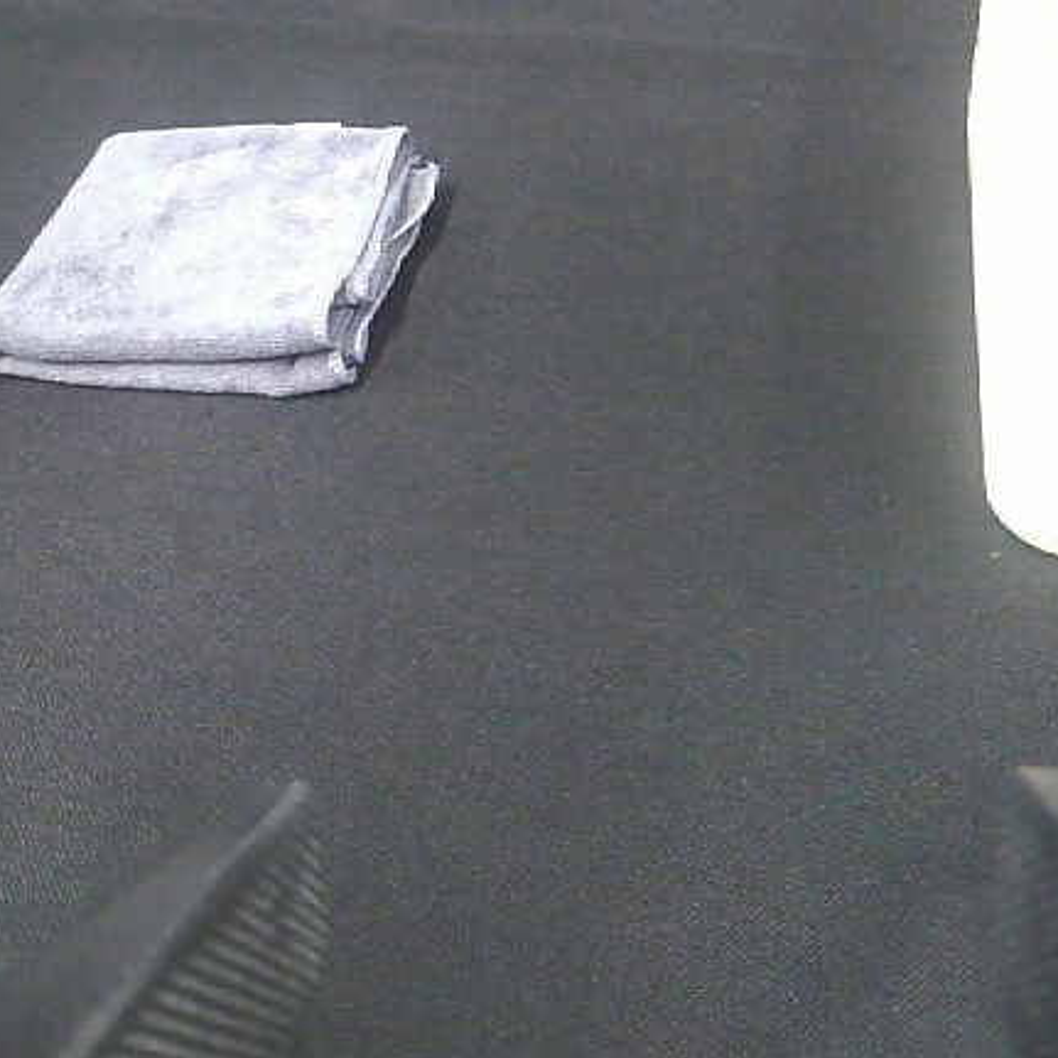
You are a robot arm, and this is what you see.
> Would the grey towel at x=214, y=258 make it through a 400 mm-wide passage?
Yep
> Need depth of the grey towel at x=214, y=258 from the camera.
About 54.8 cm.
